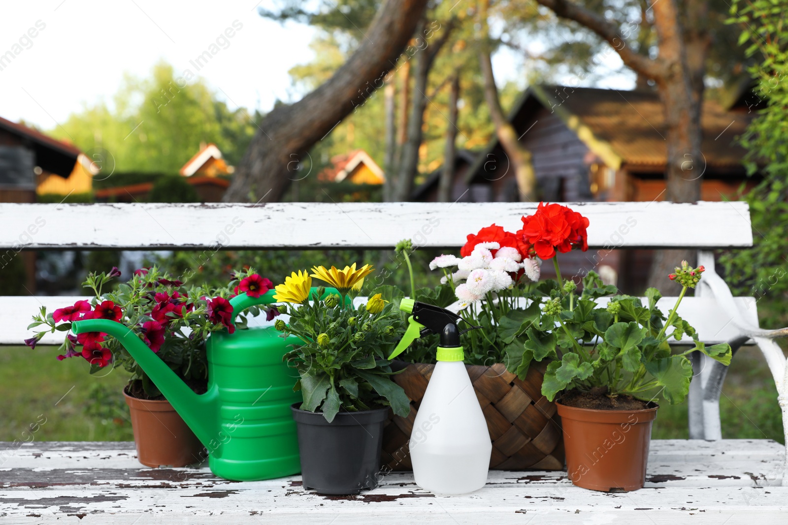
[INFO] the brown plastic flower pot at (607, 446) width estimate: 11.4cm.
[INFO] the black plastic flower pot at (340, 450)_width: 10.6cm.
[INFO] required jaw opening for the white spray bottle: 8.3cm.
